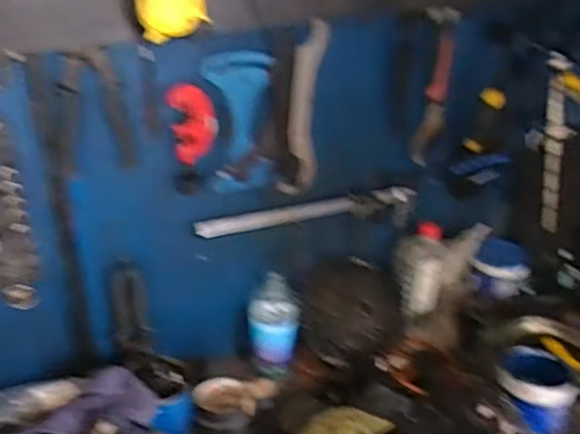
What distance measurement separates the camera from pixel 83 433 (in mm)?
814

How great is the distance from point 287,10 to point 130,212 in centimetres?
36.5

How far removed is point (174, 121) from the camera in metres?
0.874

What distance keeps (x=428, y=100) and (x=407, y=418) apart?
1.693 feet

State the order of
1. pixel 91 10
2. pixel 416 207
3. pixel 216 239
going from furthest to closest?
pixel 416 207
pixel 216 239
pixel 91 10

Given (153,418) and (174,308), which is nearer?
(153,418)

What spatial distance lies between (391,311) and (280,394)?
26.7 cm

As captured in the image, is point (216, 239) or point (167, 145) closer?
point (167, 145)

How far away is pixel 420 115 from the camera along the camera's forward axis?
3.638ft

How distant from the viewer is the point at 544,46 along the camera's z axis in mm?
1102

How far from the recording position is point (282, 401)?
0.992 metres

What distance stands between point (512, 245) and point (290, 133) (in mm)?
572

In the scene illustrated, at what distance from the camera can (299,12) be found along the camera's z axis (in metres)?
0.691

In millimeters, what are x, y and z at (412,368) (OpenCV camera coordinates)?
(197, 244, 1040)

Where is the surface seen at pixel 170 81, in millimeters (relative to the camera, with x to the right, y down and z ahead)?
(-156, -176, 858)

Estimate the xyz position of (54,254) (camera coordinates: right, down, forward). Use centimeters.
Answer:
(-31.9, 5.0, 87.2)

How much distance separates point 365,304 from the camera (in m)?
1.097

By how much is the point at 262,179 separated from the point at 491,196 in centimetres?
54.7

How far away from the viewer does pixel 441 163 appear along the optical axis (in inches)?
45.35

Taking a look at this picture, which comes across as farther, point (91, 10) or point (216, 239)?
point (216, 239)

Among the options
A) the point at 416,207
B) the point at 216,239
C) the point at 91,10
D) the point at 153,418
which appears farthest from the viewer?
the point at 416,207

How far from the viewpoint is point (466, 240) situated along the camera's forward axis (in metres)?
1.243

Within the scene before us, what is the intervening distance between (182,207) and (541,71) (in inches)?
26.35
